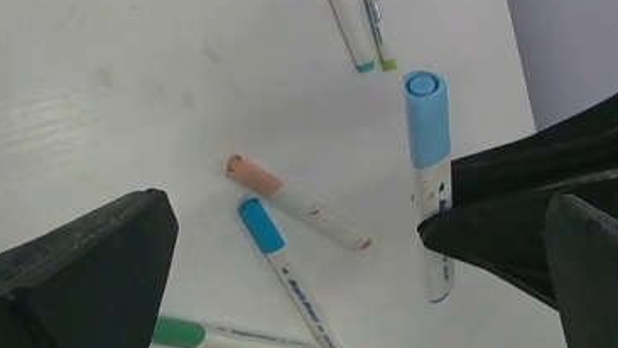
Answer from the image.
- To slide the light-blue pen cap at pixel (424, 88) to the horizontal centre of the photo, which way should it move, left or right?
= left
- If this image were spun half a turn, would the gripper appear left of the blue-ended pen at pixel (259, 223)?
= yes
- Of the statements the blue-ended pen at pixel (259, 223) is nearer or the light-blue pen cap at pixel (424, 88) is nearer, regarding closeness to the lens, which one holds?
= the light-blue pen cap is nearer
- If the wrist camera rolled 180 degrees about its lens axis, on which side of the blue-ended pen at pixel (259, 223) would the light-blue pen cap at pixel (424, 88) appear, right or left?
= left
